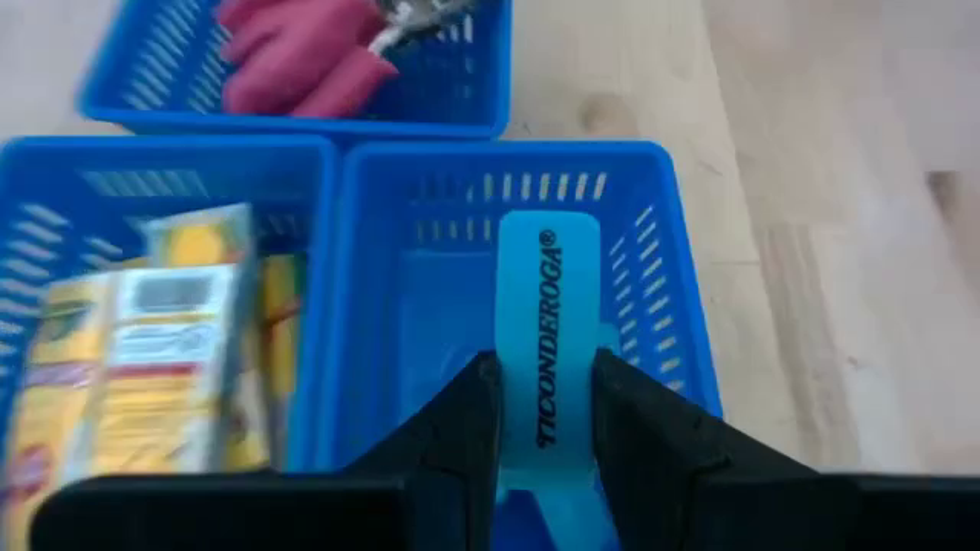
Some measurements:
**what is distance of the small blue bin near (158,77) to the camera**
7.8 inches

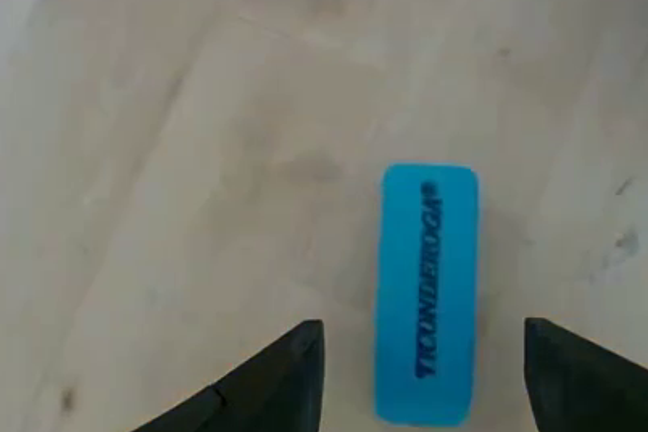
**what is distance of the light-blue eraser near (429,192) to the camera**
4.4 inches

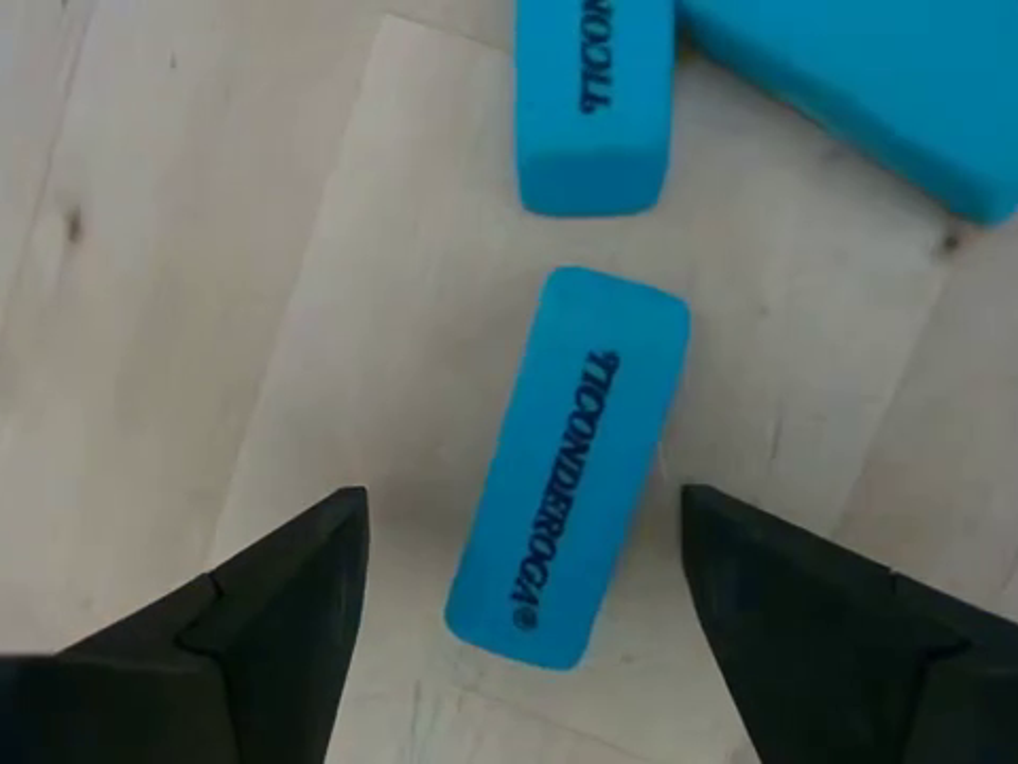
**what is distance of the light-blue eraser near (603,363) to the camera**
3.5 inches

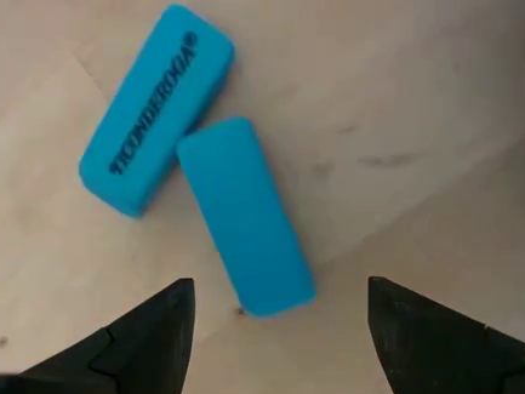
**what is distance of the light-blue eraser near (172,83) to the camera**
3.9 inches

